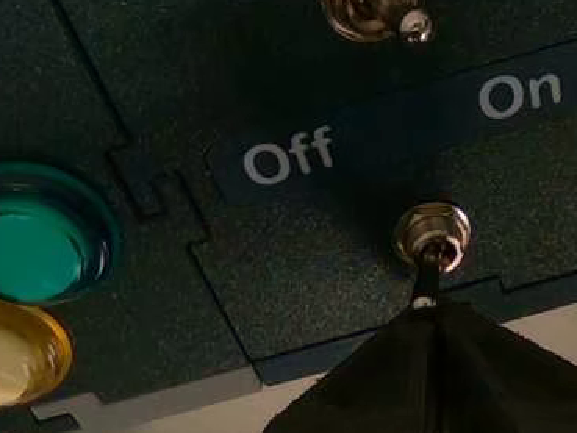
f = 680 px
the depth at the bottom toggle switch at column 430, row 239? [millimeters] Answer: Roughly 140 millimeters.
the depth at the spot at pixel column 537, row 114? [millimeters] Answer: Roughly 128 millimeters.
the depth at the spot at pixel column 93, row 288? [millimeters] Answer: Roughly 148 millimeters.
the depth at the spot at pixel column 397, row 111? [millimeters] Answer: Roughly 128 millimeters.
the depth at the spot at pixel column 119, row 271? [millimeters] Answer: Roughly 149 millimeters.
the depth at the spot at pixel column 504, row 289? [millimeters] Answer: Roughly 155 millimeters.
